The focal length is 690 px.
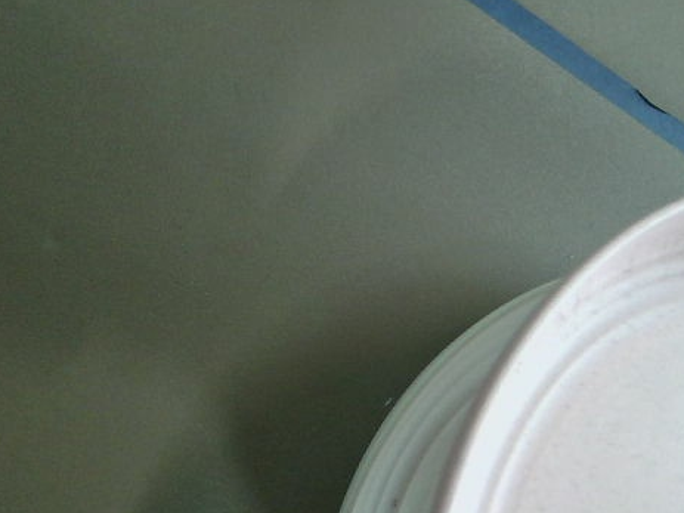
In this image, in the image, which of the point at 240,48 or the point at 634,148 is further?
the point at 634,148

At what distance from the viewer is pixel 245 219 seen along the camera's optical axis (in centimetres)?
21.0

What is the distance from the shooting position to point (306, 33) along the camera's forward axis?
21.6cm

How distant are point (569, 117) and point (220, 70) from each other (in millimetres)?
123

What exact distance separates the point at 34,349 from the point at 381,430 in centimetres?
10.2

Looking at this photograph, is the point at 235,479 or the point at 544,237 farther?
the point at 544,237

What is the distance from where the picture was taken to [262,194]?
0.693 feet

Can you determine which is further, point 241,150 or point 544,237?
point 544,237

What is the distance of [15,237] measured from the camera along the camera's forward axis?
0.633ft

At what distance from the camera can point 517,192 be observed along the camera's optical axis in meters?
0.237

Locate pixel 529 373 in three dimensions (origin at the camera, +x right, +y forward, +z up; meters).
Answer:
(0.051, 0.184, -0.032)

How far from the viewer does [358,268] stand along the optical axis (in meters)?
0.219

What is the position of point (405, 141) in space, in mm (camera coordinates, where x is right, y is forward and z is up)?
(21, 226, 38)

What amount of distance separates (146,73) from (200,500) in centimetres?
12.7

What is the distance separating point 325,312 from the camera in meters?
0.216

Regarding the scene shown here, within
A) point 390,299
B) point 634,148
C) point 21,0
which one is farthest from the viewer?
point 634,148

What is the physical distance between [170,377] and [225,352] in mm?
17

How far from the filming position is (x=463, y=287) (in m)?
0.229

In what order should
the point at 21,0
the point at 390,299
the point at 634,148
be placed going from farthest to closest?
the point at 634,148
the point at 390,299
the point at 21,0

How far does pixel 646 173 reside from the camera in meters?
0.255

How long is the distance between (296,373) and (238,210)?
53 mm

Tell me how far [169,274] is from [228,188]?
0.031 metres

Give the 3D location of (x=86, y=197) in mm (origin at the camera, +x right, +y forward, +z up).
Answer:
(-72, 198, 16)
